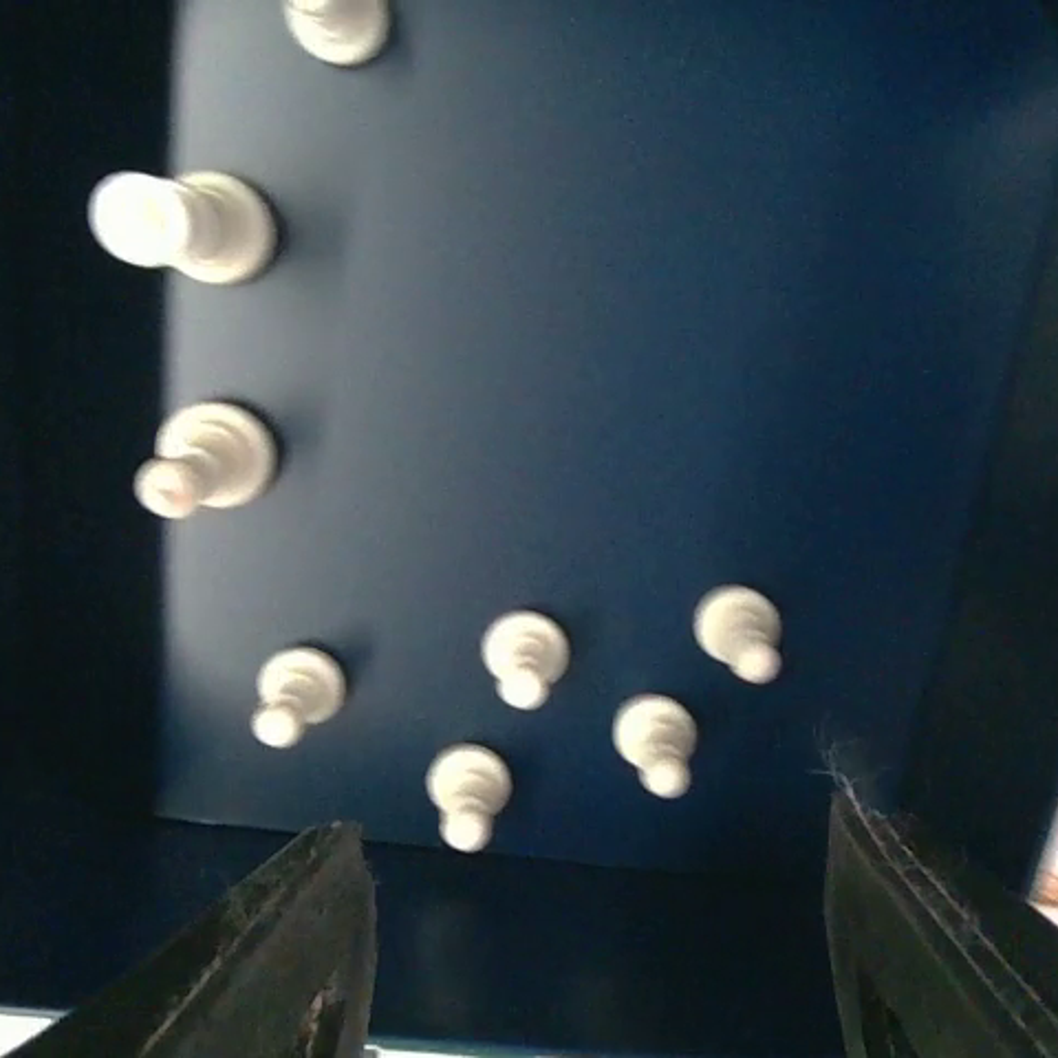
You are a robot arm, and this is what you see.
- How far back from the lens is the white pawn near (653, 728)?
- ~19.3cm
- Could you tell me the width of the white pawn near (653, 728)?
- ~1.7cm
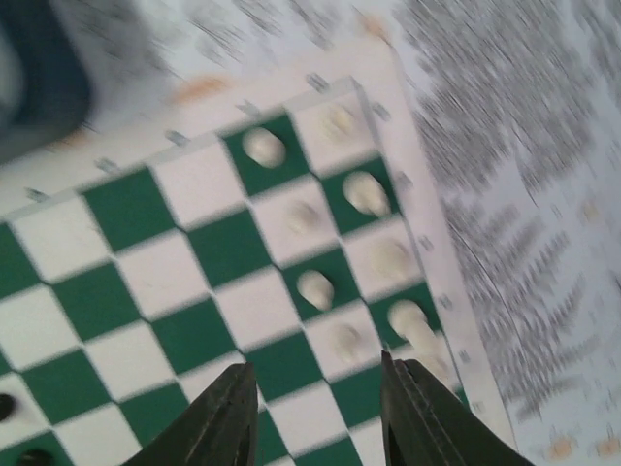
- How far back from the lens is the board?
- ~21.5cm
